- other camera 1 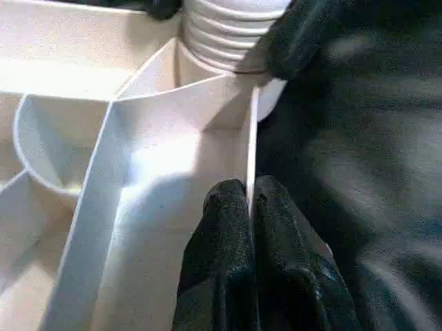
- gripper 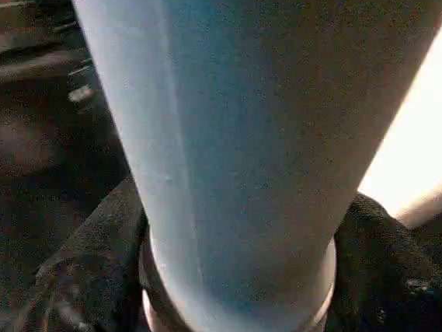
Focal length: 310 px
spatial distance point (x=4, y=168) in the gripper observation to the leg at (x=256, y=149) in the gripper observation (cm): 17
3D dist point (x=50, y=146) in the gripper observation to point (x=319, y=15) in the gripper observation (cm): 18
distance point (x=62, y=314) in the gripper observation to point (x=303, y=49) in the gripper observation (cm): 6
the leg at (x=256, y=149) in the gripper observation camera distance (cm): 5
